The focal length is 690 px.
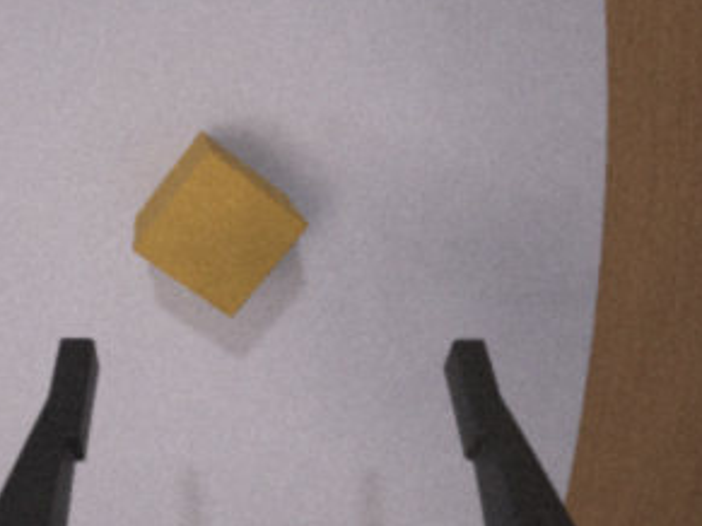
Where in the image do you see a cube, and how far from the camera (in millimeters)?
(215, 225), 230 millimeters

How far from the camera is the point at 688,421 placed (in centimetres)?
133.5

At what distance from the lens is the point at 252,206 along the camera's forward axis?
0.757ft

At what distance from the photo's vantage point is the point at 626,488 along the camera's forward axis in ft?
4.43

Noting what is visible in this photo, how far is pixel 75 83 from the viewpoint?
24.0 centimetres
